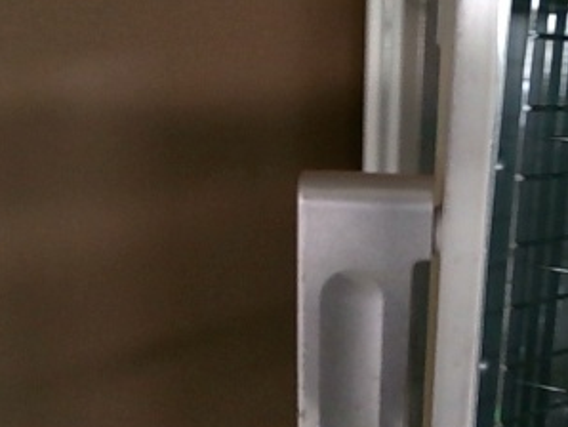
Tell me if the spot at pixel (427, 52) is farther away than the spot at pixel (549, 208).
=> No.
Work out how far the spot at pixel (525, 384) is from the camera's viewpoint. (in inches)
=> 13.6 inches.
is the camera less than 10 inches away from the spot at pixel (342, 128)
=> No.
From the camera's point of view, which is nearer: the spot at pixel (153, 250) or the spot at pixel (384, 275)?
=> The spot at pixel (384, 275).
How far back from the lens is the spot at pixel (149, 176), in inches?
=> 11.3 inches.
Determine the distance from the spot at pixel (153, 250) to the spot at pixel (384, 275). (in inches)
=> 6.4 inches.
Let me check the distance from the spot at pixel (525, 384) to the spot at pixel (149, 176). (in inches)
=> 7.9 inches.
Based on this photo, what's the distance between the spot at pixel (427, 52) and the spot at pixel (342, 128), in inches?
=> 3.5 inches.
